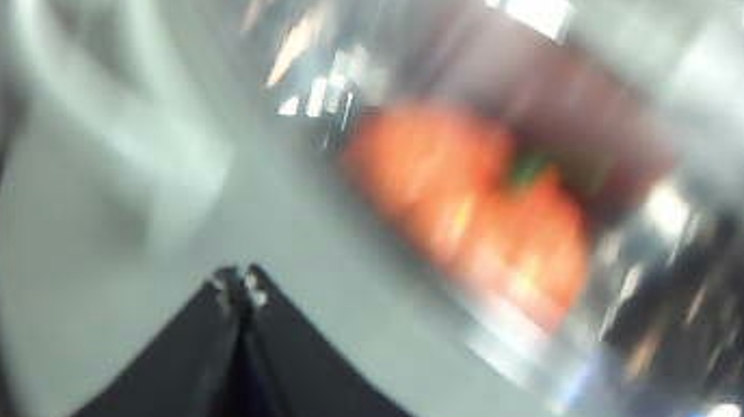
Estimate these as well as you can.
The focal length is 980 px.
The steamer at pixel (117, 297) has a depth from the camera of 22.7 cm.
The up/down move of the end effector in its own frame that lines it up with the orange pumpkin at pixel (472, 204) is 5.8 cm down.
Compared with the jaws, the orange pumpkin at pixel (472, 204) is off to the right.
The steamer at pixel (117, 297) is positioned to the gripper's left.
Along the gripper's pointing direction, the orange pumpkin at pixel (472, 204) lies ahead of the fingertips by 14.4 cm.
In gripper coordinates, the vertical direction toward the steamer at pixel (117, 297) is down.
